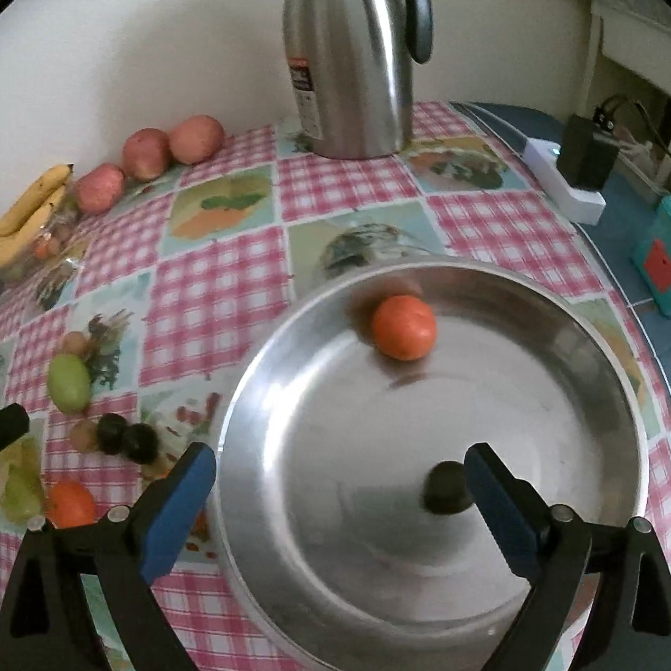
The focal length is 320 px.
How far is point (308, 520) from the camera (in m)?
0.153
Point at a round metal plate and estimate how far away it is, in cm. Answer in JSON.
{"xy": [445, 548], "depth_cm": 14.0}
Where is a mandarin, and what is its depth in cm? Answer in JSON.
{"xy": [404, 327], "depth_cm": 16.6}
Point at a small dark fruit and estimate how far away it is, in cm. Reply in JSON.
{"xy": [446, 488], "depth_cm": 13.6}
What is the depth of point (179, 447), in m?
0.181
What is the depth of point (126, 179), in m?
0.340
